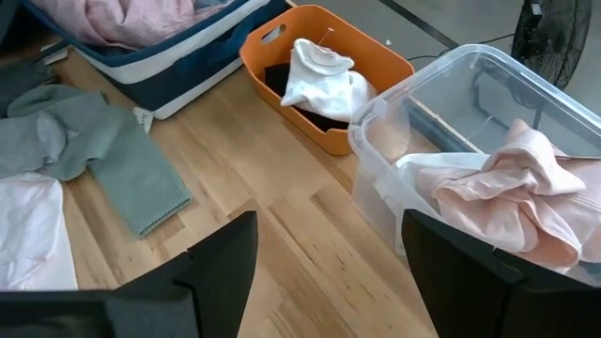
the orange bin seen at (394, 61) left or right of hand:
Right.
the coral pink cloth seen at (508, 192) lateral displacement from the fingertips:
Right by 13 centimetres.
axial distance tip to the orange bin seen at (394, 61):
32 centimetres.
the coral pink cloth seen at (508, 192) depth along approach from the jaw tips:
10 centimetres.
